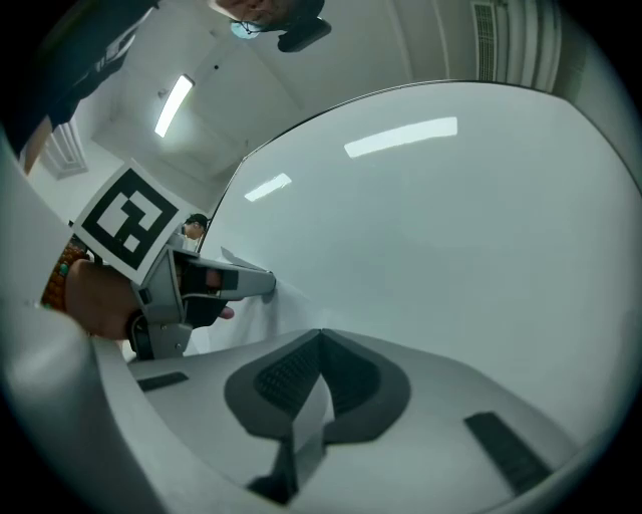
<question>Find the distance between the spot at pixel <356, 285> and the camera. No need to be exact.</question>
<answer>0.14 metres.</answer>
<question>Tell me how far into the scene the spot at pixel <252, 127> sits, measured from the camera. No need to be exact.</question>
<answer>1.62 metres.</answer>
<question>In this image, which is closer: the spot at pixel <209, 206> or the spot at pixel <249, 330>?</question>
<answer>The spot at pixel <249, 330>.</answer>
<question>Quick one: depth of the spot at pixel <199, 293>? No need to be exact.</question>
<answer>0.11 metres.</answer>
